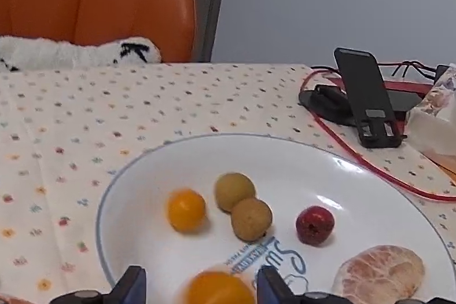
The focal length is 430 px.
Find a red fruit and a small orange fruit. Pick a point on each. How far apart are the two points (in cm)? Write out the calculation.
Red fruit: pixel (315, 224), depth ≈ 26.4 cm
Small orange fruit: pixel (186, 209), depth ≈ 25.7 cm
Difference across the image ≈ 8.1 cm
Depth difference = 26.4 - 25.7 = 0.7 cm
Total distance = √(difference across the image² + depth difference²) = √(8.1² + 0.7²) = 8.1 cm
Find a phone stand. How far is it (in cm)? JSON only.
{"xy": [370, 99], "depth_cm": 44.0}
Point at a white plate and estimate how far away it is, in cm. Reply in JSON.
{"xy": [352, 170], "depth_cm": 29.9}
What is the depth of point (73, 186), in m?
0.295
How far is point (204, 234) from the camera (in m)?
0.266
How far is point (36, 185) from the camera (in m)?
0.290
